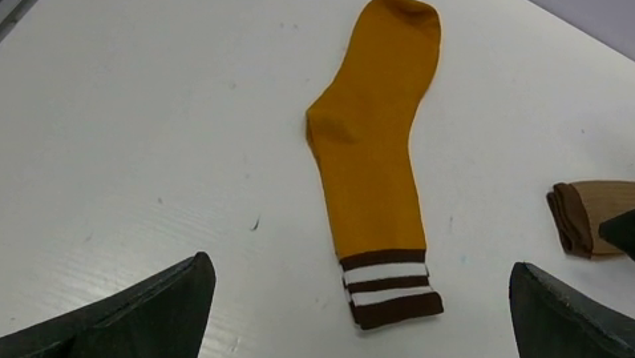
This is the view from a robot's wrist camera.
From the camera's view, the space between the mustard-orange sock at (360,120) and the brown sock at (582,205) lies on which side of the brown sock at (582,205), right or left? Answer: left
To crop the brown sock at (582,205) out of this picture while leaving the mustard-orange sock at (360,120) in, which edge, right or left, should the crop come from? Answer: right
